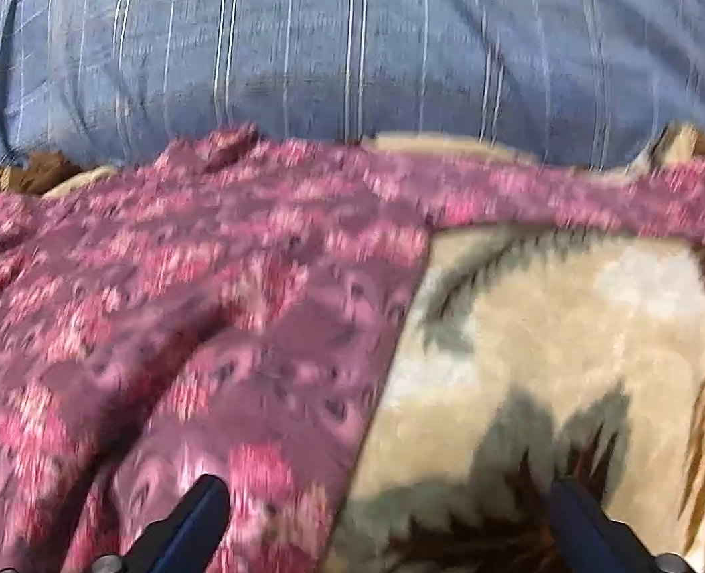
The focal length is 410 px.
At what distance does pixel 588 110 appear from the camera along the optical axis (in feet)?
1.243

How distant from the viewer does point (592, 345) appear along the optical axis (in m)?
0.191

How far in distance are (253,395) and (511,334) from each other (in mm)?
132

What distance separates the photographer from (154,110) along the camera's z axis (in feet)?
1.358

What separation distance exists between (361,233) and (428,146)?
0.674ft

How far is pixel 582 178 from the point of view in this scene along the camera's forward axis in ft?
1.197

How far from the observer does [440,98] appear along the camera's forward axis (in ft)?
1.305

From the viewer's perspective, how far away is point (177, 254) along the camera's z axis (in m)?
0.265

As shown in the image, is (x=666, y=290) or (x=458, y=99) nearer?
(x=666, y=290)

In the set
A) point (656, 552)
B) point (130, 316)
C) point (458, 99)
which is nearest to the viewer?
point (656, 552)

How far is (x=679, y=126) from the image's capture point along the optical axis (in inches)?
13.54

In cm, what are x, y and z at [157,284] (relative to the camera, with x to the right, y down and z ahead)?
(-12.4, -0.5, 24.0)

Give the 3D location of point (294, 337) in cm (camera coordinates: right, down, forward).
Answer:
(-2.7, 2.3, 18.5)

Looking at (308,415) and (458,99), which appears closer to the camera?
(308,415)

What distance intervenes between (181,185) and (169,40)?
0.194 meters

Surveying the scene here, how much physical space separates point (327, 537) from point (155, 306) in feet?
0.508

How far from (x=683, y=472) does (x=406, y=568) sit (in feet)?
0.482

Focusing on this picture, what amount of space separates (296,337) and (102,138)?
1.443 ft

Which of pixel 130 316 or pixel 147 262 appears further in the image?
pixel 147 262

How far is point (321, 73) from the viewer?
0.394 metres

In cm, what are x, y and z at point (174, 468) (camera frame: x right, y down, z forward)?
(-7.4, 7.0, 14.3)

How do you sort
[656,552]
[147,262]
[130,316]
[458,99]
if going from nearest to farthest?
[656,552] → [130,316] → [147,262] → [458,99]

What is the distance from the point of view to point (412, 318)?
214mm
